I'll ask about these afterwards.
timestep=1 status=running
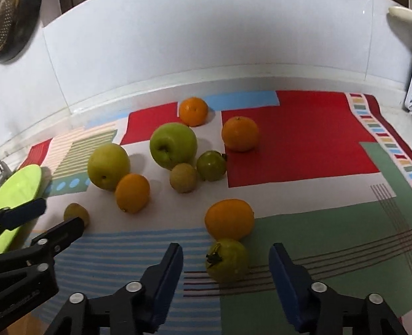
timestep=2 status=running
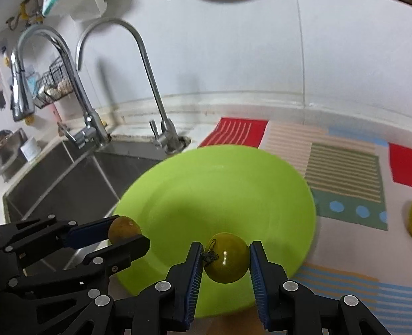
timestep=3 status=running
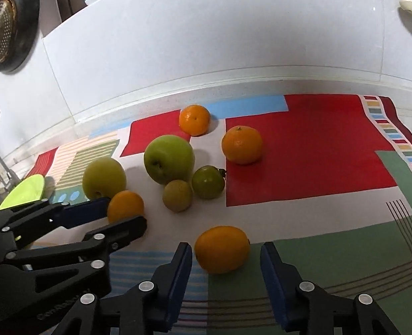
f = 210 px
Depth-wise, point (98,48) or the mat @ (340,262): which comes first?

The mat @ (340,262)

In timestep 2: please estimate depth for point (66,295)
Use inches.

~2.9 inches

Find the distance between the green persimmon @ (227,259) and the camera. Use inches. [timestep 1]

~4.4 inches

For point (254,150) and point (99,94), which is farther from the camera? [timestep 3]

Point (99,94)

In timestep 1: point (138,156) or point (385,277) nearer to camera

Point (385,277)

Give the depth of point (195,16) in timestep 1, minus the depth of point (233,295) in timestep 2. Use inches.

4.9 inches

